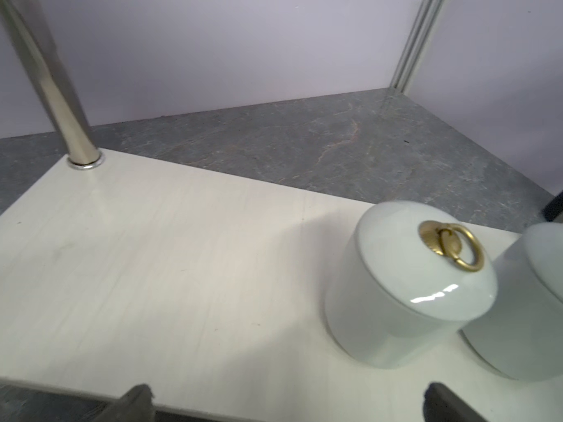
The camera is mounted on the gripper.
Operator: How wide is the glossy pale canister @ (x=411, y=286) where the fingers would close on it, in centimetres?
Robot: Around 10 centimetres, I'd say.
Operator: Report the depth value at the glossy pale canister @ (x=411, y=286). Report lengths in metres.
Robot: About 0.13 metres from the camera.
